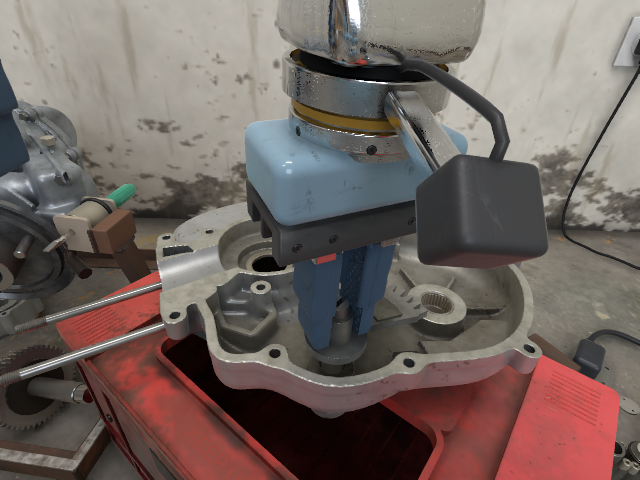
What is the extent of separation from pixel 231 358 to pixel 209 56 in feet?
2.161

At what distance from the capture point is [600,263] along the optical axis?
0.820 metres

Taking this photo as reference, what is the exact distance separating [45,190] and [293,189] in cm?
37.3

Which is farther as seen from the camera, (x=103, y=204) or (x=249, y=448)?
(x=103, y=204)

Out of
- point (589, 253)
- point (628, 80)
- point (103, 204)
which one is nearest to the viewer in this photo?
point (103, 204)

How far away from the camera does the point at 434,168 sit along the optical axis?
0.102 metres

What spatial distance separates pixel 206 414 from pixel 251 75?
2.097 feet

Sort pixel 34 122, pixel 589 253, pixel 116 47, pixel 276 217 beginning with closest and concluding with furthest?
1. pixel 276 217
2. pixel 34 122
3. pixel 116 47
4. pixel 589 253

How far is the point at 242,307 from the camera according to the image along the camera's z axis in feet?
0.985

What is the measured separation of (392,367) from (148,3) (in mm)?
748

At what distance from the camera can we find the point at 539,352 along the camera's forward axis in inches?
9.61

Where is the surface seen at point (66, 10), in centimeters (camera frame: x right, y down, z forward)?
(-45.5, -41.2, 66.4)

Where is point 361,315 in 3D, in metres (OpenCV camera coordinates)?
(0.026, 0.047, 0.230)

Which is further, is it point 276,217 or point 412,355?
point 412,355

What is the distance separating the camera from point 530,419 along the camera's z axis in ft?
0.935

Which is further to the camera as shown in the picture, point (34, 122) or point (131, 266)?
point (34, 122)

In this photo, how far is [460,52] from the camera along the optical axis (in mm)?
131

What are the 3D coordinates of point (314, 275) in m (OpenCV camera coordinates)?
(-0.003, 0.018, 0.190)

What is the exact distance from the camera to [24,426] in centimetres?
44.3

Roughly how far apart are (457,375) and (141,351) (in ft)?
0.870

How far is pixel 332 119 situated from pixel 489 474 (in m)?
0.265

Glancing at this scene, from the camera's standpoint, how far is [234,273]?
0.299m

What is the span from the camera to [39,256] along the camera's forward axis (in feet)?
1.333
